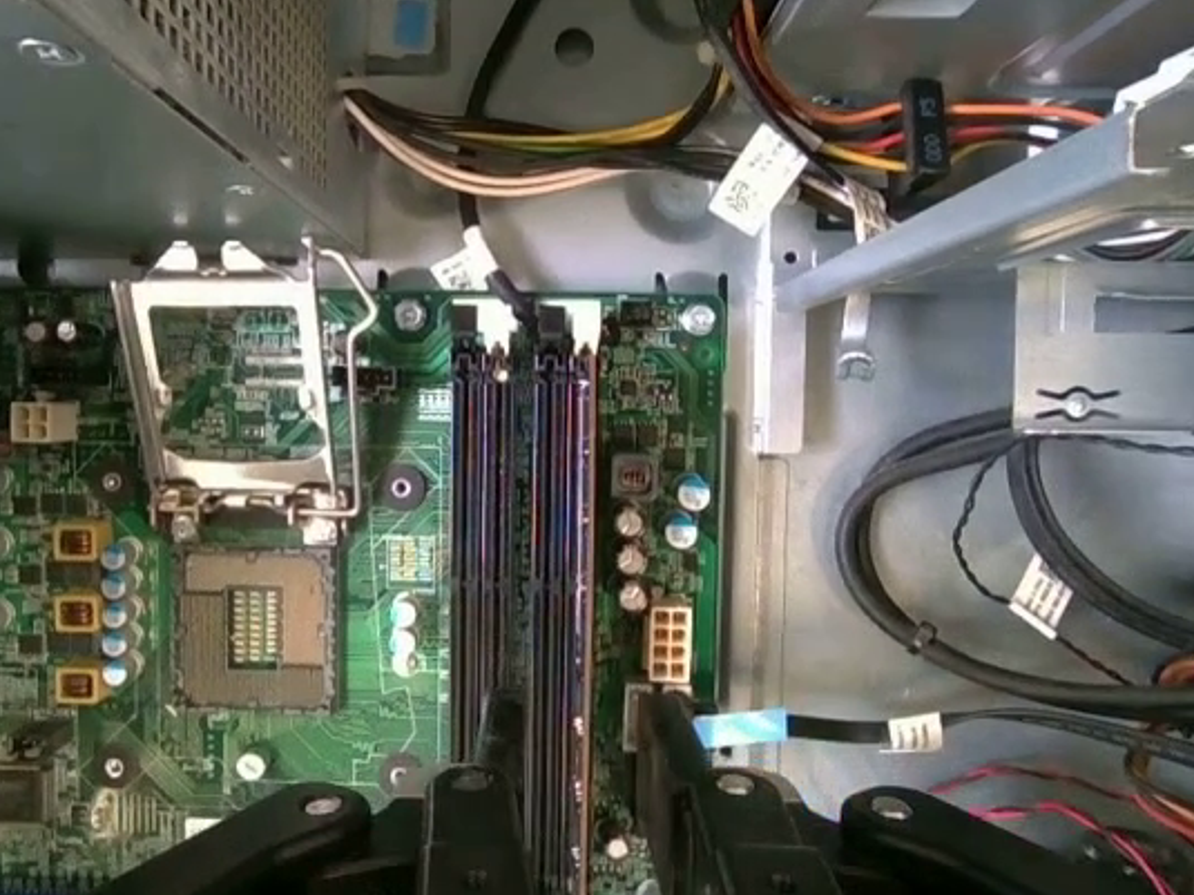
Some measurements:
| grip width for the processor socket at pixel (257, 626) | 1.6 inches |
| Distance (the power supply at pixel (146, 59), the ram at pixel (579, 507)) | 5.4 inches |
